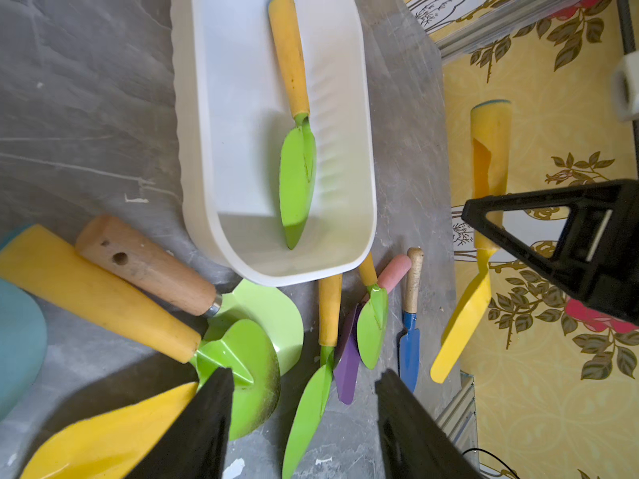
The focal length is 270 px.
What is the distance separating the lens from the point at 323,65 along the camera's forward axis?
0.866 feet

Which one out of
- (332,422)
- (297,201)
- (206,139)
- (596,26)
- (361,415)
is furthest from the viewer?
(596,26)

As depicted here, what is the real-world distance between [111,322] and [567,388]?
757 mm

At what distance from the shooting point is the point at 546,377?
0.580 meters

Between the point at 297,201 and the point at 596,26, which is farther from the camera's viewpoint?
the point at 596,26

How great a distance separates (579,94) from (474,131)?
53.8 centimetres

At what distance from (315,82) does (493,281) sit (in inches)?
22.91

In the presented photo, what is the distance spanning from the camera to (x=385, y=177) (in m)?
0.405

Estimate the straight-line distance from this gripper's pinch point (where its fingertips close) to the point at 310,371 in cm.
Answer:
18.7

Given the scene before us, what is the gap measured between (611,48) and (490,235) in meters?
0.602

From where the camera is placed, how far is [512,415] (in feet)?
2.016

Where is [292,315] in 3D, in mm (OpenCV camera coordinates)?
(-24, 62, 235)

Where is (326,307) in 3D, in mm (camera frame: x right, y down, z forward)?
(5, 60, 255)

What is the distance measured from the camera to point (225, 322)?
0.190 meters

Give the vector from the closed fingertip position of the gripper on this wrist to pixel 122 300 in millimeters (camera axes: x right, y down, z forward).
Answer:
(-93, -19, 33)

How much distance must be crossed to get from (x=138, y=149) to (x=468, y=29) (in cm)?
75.5

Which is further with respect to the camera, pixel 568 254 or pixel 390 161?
pixel 390 161

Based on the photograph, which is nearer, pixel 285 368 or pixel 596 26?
pixel 285 368

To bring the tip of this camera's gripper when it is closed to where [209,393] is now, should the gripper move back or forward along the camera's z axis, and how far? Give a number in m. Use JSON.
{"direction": "back", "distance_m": 0.019}

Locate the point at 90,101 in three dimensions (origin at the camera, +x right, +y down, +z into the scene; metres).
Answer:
(-0.134, -0.076, 0.143)

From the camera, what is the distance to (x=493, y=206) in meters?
0.196

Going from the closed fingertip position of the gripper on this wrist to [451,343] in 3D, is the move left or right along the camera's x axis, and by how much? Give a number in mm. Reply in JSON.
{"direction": "right", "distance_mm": 106}

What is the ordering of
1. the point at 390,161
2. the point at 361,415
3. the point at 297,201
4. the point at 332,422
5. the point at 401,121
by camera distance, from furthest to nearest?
the point at 401,121 > the point at 390,161 > the point at 361,415 > the point at 332,422 > the point at 297,201

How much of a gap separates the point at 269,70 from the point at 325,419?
1.071 feet

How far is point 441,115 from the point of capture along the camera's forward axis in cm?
61.6

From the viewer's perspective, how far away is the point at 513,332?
24.07 inches

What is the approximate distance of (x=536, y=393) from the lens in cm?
59.0
